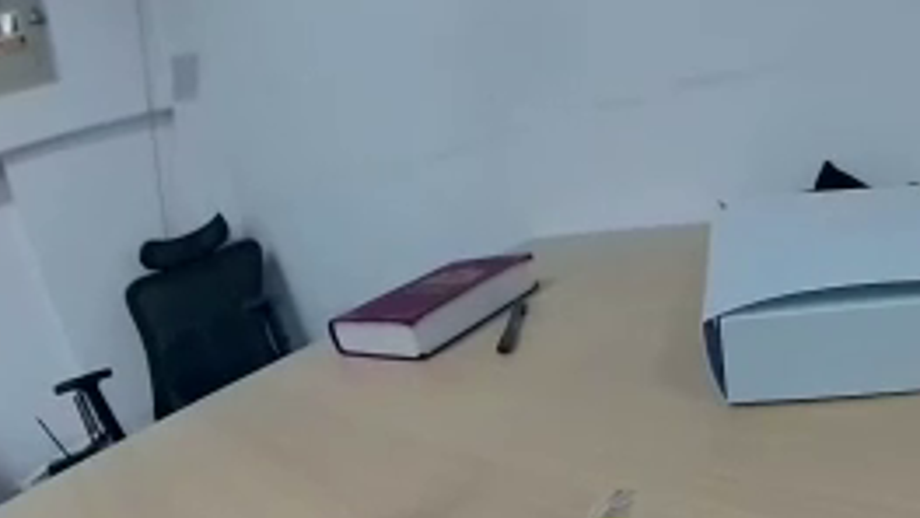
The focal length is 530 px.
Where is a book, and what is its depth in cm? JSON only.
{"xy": [411, 323], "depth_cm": 52.7}
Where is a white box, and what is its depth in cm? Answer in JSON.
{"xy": [862, 292], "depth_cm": 26.7}
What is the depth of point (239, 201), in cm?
183.6
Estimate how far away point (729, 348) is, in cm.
29.7
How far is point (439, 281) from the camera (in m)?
0.66
